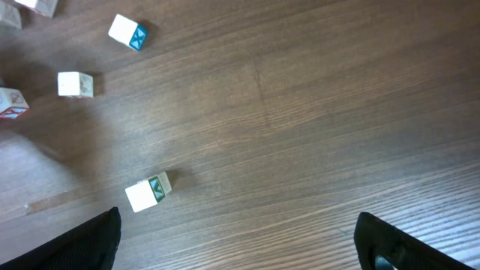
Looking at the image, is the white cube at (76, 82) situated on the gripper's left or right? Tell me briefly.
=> That's left.
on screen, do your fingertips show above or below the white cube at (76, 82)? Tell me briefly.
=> The fingertips appear below the white cube at (76, 82) in the picture.
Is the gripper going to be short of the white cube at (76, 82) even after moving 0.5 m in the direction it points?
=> No
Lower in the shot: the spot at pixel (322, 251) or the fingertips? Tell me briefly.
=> In the shot, the spot at pixel (322, 251) appears lower than the fingertips.
